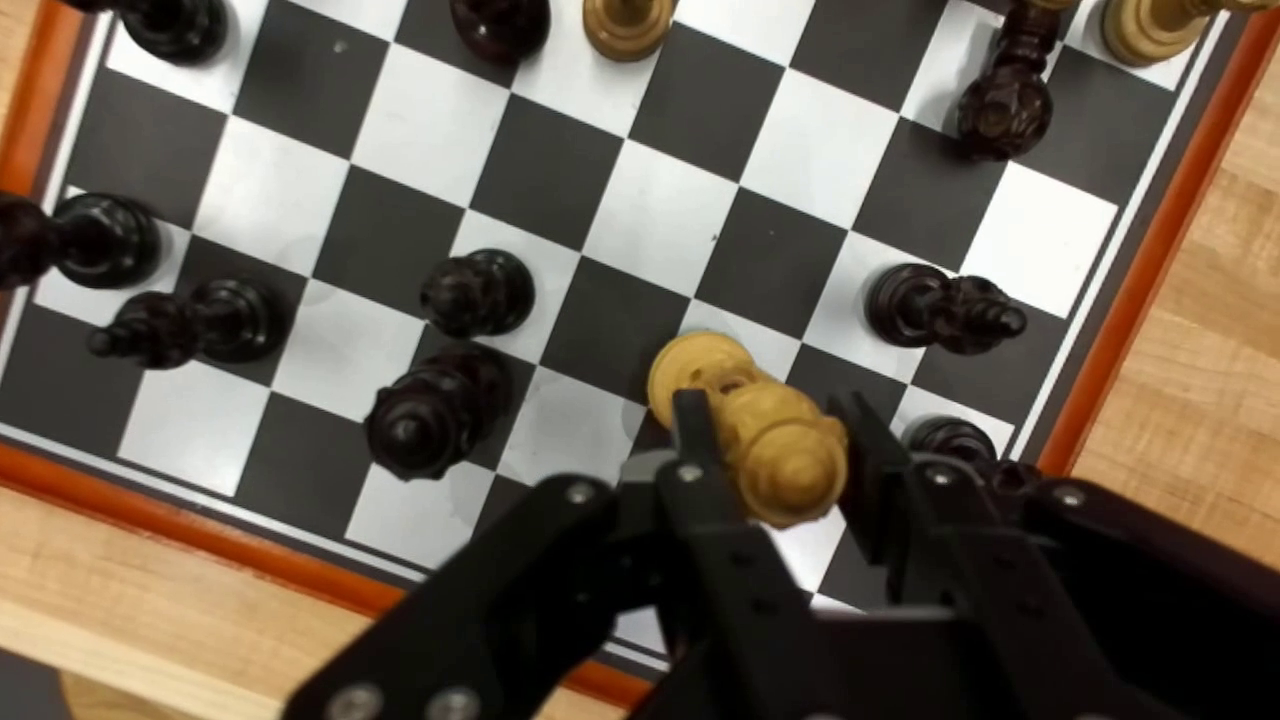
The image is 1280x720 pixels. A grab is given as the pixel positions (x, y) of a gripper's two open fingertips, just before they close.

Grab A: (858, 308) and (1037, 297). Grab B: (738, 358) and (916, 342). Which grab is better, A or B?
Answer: A

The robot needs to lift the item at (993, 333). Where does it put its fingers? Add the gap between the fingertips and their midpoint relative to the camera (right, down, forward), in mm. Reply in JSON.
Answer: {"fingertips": [[895, 354], [1013, 275]], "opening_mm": 39, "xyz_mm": [89, -13, 209]}

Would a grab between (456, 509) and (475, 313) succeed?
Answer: Yes

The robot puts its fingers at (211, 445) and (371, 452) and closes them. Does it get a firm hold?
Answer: No

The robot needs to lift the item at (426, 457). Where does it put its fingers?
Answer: [[360, 406], [520, 414]]

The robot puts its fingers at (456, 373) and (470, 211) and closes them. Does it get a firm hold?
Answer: No

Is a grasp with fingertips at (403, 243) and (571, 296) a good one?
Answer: Yes

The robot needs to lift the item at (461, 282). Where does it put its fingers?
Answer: [[385, 256], [578, 321]]

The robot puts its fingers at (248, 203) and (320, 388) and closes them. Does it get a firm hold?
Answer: No

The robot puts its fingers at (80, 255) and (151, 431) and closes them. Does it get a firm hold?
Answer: No

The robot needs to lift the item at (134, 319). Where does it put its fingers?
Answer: [[141, 234], [212, 419]]

